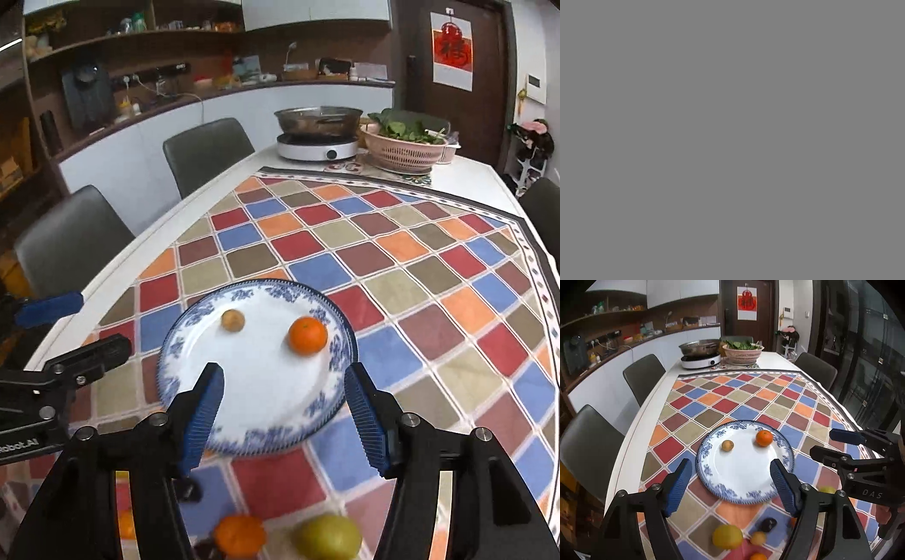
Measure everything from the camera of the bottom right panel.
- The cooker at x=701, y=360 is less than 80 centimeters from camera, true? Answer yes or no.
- Yes.
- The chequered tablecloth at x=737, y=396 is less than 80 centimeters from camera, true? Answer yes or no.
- Yes.
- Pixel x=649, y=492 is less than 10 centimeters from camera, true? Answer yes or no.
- Yes.
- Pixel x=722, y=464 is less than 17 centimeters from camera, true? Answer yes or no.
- No.
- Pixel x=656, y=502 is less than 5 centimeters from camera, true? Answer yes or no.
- No.
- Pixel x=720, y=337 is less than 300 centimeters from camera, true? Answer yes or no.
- Yes.
